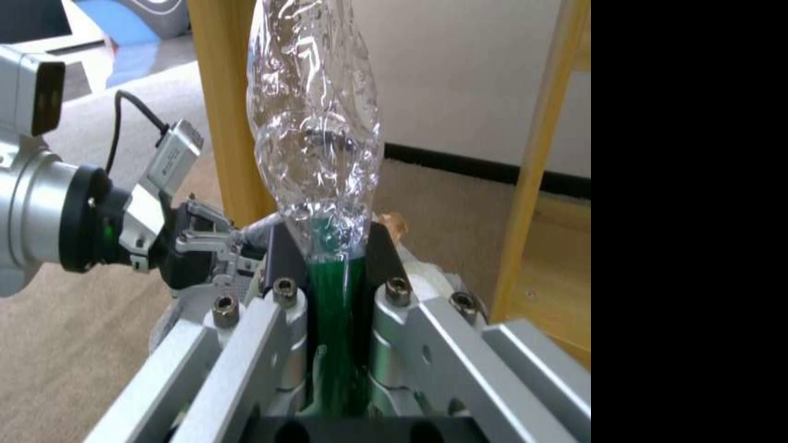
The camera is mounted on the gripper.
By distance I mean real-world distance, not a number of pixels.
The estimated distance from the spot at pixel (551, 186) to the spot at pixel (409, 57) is 544 mm.
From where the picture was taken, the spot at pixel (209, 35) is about 696 mm away.
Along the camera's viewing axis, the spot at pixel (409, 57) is 1040 mm out.
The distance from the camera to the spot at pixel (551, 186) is 921 mm.
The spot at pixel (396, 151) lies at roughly 1179 mm from the camera.
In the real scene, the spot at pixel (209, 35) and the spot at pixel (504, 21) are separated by 830 mm, point to point.
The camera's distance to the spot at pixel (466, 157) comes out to 1047 mm.
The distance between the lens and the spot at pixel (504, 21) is 856 mm.
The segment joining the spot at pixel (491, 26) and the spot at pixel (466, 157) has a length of 317 mm.
